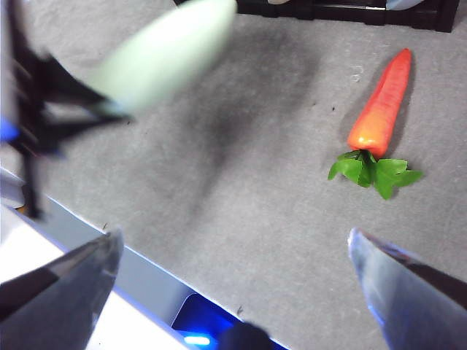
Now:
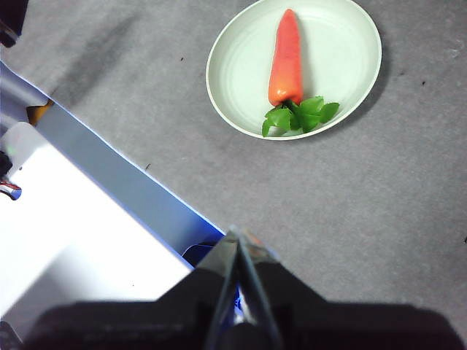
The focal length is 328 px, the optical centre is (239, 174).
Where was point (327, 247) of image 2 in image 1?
[269, 275]
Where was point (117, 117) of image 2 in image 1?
[75, 185]
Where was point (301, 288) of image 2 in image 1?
on the gripper
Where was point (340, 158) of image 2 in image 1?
[271, 189]
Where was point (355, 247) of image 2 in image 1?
[294, 270]
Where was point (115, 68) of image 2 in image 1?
[72, 141]
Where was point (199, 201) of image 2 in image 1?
[153, 251]
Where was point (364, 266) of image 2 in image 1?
[304, 287]
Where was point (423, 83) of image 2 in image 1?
[333, 109]
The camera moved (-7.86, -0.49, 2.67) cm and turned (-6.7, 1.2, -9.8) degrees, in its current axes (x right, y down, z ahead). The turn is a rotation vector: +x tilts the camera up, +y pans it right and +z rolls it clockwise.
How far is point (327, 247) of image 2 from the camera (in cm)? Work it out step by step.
Same point in image 1: (269, 275)
Lens distortion: small
With the camera's turn undone = (269, 275) rotated by (6.7, -1.2, 9.8) degrees = (247, 237)
Shift in x = 247 - 327 = -80 px
Pixels from centre = 247 - 239 = 8 px
Depth = (focal length * move right - pixels from centre * move ahead) / shift = (328 * (-7.86) - 8 * 2.67) / (-80) = (-2578.08 - 21.36) / (-80) = -2599.44 / (-80) = 32.5 cm
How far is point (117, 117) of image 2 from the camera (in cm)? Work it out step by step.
Same point in image 1: (75, 185)
Lens distortion: small
With the camera's turn undone = (75, 185) rotated by (6.7, -1.2, 9.8) degrees = (69, 117)
Shift in x = 69 - 117 = -48 px
Pixels from centre = 69 - 239 = -170 px
Depth = (focal length * move right - pixels from centre * move ahead) / shift = (328 * (-7.86) - (-170) * 2.67) / (-48) = (-2578.08 - (-453.9)) / (-48) = -2124.18 / (-48) = 44.3 cm
